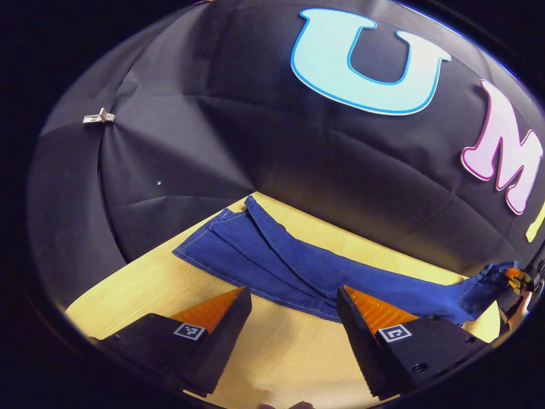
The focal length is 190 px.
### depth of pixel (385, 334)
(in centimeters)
5.3 centimeters

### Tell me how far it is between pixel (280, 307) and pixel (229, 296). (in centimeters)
16.9 centimeters

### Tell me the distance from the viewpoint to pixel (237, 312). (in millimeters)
105 millimeters

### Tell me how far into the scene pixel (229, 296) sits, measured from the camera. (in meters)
0.118 meters

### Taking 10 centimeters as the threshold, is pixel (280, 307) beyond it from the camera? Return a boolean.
true

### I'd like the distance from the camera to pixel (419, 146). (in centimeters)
23.0 centimeters

